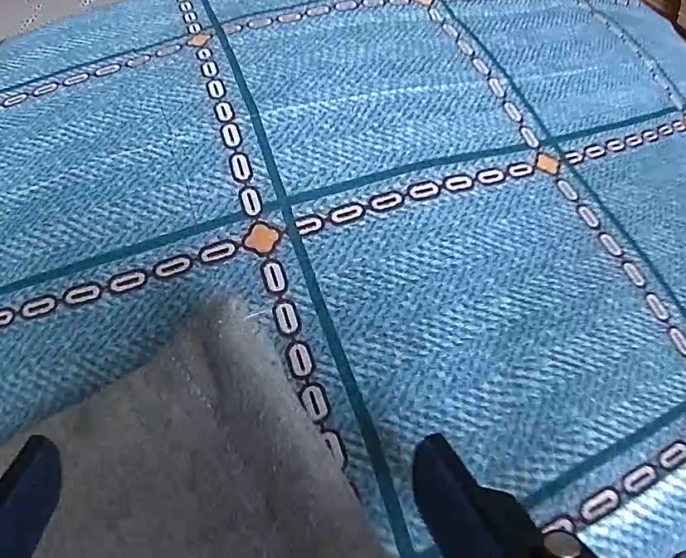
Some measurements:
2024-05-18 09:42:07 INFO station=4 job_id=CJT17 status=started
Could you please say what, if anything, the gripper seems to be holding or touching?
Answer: The gripper doesn't appear to be clearly gripping anything, though a piece of grey cloth lies between its open fingers.
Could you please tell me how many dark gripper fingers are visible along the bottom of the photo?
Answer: Two dark gripper fingers are visible.
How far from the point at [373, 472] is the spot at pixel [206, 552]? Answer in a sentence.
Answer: The segment joining the spot at pixel [206, 552] and the point at [373, 472] has a length of 5 cm.
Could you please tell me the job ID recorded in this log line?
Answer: The job ID recorded in the log line is CJT17.
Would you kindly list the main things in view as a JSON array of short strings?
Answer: ["blue patterned fabric", "grey cloth", "dark gripper fingers"]
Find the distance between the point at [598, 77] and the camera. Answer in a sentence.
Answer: Relative to the camera, the point at [598, 77] sits at a depth of 24 cm.
